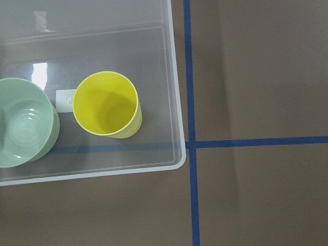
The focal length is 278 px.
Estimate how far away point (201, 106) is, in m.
0.40
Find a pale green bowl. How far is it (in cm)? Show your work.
Pixel: (18, 129)
Edge pixels: (25, 79), (25, 163)
Size in the image = 163 - 79 = 84 px
Physical size ~ 11.4 cm
Depth = focal length * physical size / size in the image = 278 * 11.4 / 84 = 37.7 cm
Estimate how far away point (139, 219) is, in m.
0.38
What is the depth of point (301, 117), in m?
0.40
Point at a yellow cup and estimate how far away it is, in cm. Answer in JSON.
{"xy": [108, 106], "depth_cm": 39.4}
